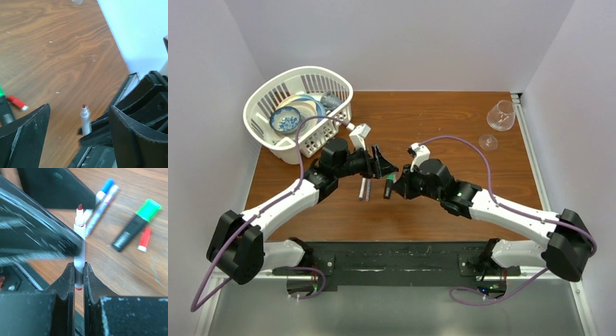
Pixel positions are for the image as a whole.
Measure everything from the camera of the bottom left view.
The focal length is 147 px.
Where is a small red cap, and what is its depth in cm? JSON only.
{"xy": [144, 239], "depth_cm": 25.1}
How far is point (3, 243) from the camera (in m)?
0.089
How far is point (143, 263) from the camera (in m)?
0.260
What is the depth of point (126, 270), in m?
0.273
